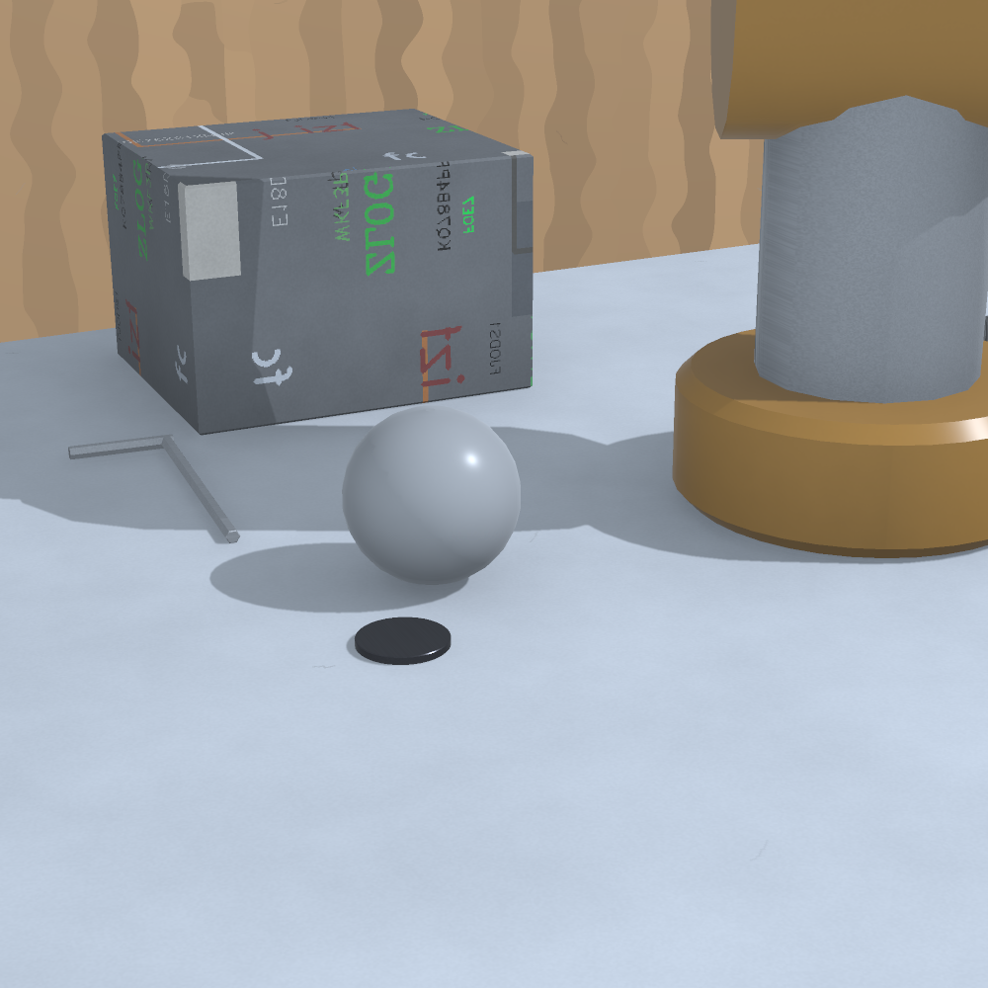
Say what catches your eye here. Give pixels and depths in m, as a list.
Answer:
- coin (402, 640): 0.439 m
- box (319, 265): 0.576 m

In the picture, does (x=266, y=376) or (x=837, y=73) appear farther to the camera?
(x=266, y=376)

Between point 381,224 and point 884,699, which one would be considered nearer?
point 884,699

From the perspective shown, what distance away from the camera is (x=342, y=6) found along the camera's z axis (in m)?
1.044

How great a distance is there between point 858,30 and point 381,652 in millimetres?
179

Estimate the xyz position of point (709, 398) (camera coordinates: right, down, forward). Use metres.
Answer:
(0.055, -0.024, 0.501)

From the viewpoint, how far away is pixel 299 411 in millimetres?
588

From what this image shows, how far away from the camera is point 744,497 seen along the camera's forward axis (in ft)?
1.621

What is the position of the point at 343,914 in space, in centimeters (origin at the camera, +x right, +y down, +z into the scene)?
(-2.6, 7.3, 33.9)

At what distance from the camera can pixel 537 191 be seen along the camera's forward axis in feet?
3.719

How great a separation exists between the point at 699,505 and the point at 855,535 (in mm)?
45

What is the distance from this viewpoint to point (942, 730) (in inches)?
15.84

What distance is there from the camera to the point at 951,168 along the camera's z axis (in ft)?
1.553

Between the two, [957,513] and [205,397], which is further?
[205,397]

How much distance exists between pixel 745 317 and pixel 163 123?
17.11 inches

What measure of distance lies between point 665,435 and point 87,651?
0.670 ft

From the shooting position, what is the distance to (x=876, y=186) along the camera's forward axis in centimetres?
47.4

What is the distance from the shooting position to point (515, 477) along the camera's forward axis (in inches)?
18.25
